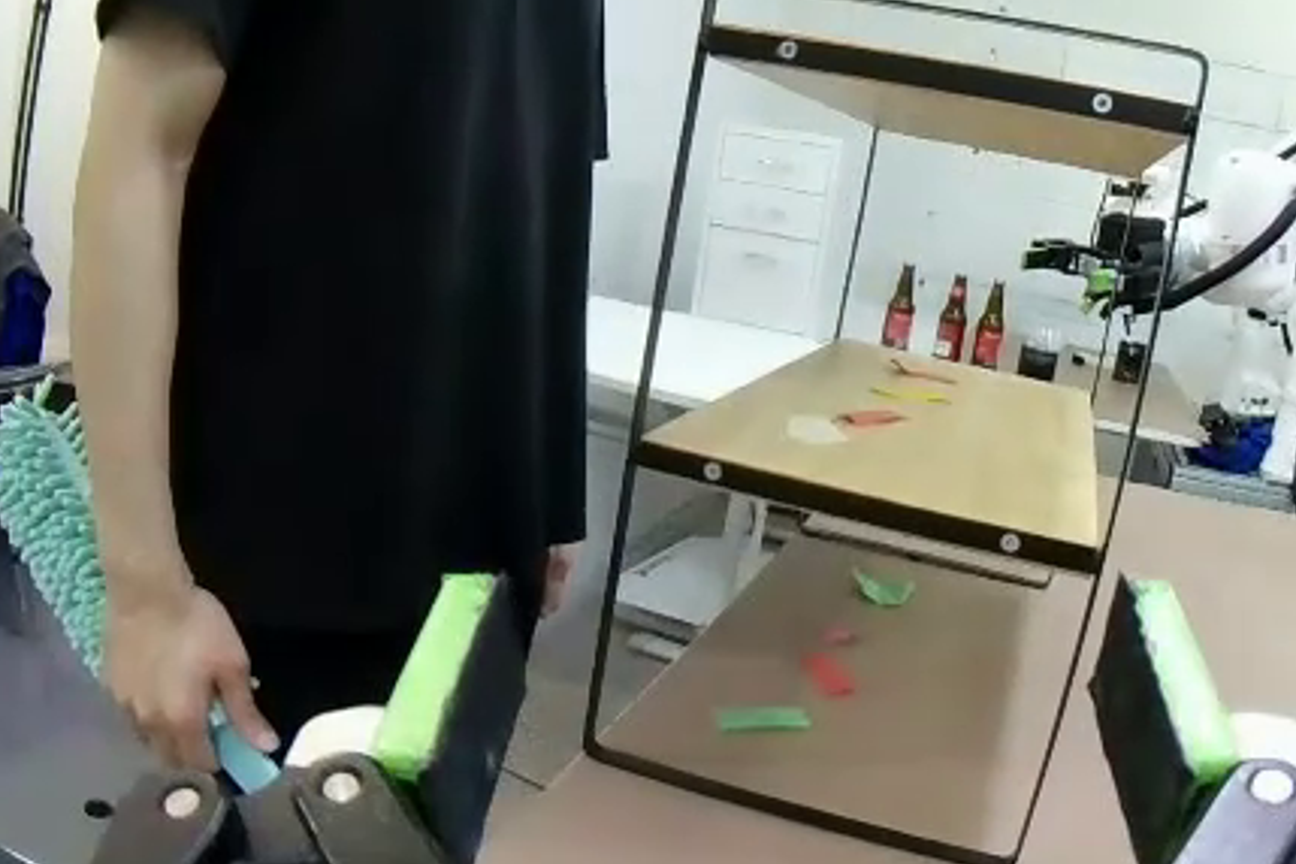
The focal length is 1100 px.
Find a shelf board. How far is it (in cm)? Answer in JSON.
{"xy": [1013, 493], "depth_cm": 47.7}
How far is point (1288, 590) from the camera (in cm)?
89.1
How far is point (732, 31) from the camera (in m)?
0.44
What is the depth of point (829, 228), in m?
2.38
